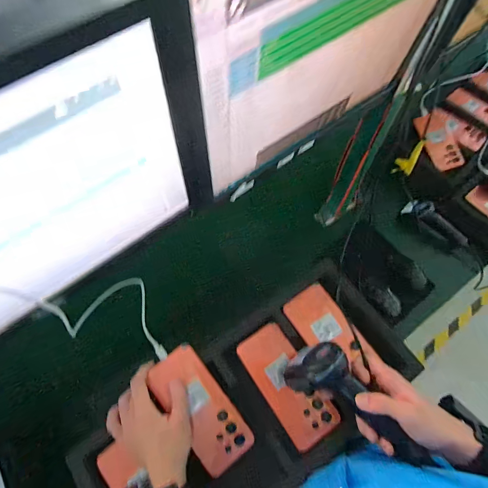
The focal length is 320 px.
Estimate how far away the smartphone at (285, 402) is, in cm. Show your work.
Edges: (252, 334), (322, 439)
Actual span across the view ≈ 19.0 cm
Span in the image = √((322 - 252)² + (439 - 334)²) = 126 px
Depth = focal length × actual span / span in the image = 320 × 19.0 / 126 = 48.3 cm
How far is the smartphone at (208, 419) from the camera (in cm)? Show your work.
Edges: (163, 359), (236, 461)
Actual span across the view ≈ 18.0 cm
Span in the image = √((236 - 163)² + (461 - 359)²) = 125 px
Depth = focal length × actual span / span in the image = 320 × 18.0 / 125 = 46.1 cm
